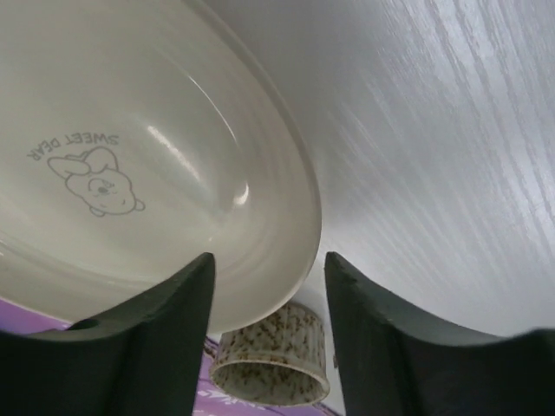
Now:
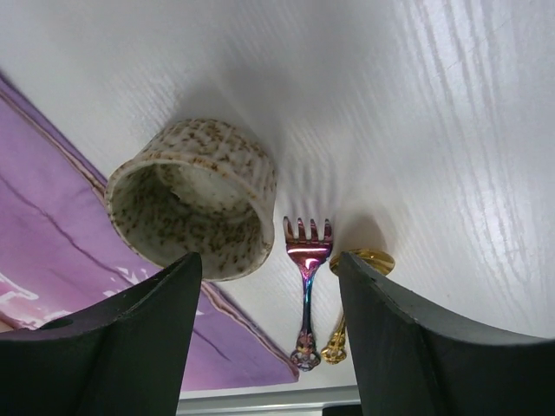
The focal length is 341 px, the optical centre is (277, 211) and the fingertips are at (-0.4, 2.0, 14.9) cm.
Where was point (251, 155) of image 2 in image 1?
[305, 329]
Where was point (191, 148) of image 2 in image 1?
[265, 344]
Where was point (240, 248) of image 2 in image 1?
[303, 381]
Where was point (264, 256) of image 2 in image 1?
[323, 396]
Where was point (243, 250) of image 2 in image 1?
[306, 383]
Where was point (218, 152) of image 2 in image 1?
[284, 342]
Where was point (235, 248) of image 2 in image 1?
[299, 379]
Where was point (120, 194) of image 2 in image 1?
[218, 371]
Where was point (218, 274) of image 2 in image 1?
[290, 402]
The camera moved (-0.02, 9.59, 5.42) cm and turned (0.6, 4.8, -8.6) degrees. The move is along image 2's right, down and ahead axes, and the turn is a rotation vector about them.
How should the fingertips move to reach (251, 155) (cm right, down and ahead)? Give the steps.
In image 1: (305, 329)
Lens distortion: small
With the camera's turn undone = (305, 329) rotated by (-0.6, -4.8, 8.6) degrees = (258, 334)
Shift in y = 334 − 155 = 179 px
Pixels from centre = 334 − 211 = 123 px
Depth = (focal length × move down − pixels from centre × move ahead) ÷ shift = (341 × 9.59 − 123 × 5.42) ÷ 179 = (3270.19 − 666.66) ÷ 179 = 2603.53 ÷ 179 = 14.5 cm
Right of the camera = (x − centre x) × depth ÷ focal length = (251 − 277) × 14.5 ÷ 341 = -1.1 cm
Down from the camera = (y − centre y) × depth ÷ focal length = (155 − 211) × 14.5 ÷ 341 = -2.4 cm
From the fingertips = (right, down, depth) − fingertips = (-1.1, -2.4, 14.5) − (-0.4, 2.0, 14.9) = (-0.7, -4.4, -0.4) cm
Between the fingers? no
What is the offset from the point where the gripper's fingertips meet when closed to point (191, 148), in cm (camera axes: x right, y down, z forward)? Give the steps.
In image 1: (265, 344)
Lens distortion: small
With the camera's turn undone = (265, 344) rotated by (-0.6, -4.8, 8.6) degrees = (216, 344)
Shift in y = 344 − 148 = 196 px
Pixels from centre = 344 − 211 = 133 px
Depth = (focal length × move down − pixels from centre × move ahead) ÷ shift = (341 × 9.59 − 133 × 5.42) ÷ 196 = (3270.19 − 720.86) ÷ 196 = 2549.33 ÷ 196 = 13.0 cm
Right of the camera = (x − centre x) × depth ÷ focal length = (191 − 277) × 13.0 ÷ 341 = -3.3 cm
Down from the camera = (y − centre y) × depth ÷ focal length = (148 − 211) × 13.0 ÷ 341 = -2.4 cm
From the fingertips = (right, down, depth) − fingertips = (-3.3, -2.4, 13.0) − (-0.4, 2.0, 14.9) = (-2.9, -4.4, -1.9) cm
Between the fingers? no
